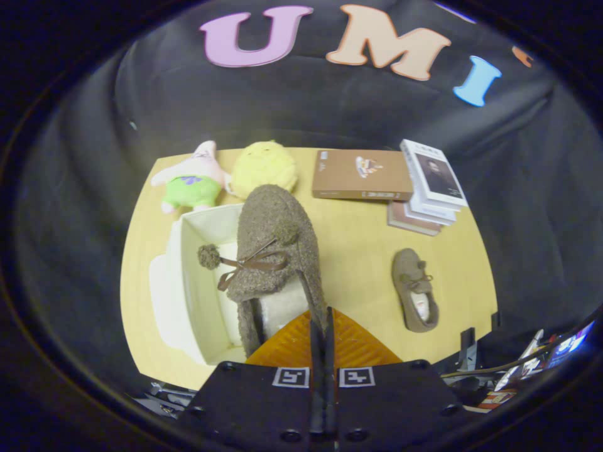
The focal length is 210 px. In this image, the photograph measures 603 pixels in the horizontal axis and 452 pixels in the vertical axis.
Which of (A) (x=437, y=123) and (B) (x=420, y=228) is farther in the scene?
(A) (x=437, y=123)

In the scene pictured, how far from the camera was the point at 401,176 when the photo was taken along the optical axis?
0.484 m

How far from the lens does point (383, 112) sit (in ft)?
1.983

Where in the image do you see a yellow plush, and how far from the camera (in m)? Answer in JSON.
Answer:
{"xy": [264, 167], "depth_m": 0.461}

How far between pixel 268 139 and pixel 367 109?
1.294 feet

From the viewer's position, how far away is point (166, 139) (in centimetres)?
62.4

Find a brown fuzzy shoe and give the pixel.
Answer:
[274,251]

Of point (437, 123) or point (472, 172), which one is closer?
point (437, 123)

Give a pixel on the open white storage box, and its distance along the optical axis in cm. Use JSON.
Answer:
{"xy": [189, 283], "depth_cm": 27.8}

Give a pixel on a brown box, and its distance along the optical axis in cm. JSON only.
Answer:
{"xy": [360, 174], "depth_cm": 51.1}

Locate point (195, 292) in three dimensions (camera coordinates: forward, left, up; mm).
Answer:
(290, 177, -121)

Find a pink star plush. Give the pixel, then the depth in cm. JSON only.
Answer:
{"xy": [192, 179], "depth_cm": 43.0}

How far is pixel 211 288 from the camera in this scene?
14.37 inches

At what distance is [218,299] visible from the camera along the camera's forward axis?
0.381 m

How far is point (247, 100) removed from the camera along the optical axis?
1.818 feet

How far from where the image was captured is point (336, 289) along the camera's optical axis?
0.434 m

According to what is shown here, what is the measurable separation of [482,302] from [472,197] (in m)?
0.876

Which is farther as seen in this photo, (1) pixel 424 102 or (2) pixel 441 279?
(1) pixel 424 102

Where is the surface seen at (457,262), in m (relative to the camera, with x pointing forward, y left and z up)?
(0.467, -0.453, -0.121)

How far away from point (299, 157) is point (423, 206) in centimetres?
41.3

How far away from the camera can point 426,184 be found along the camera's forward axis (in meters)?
0.467

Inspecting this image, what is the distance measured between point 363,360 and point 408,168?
561mm
